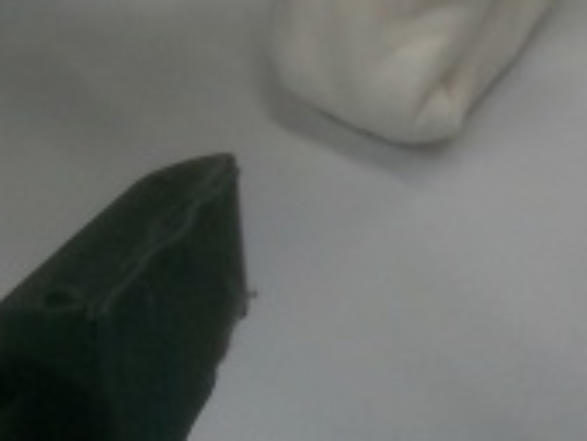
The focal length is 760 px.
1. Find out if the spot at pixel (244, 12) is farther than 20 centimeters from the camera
Yep
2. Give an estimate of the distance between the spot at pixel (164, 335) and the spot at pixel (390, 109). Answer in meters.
About 0.161 meters
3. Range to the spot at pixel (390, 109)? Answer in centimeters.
About 23.0 centimeters
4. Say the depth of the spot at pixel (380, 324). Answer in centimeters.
About 20.3 centimeters
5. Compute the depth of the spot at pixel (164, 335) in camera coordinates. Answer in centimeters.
About 8.1 centimeters
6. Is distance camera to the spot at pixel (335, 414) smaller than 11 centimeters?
Nope
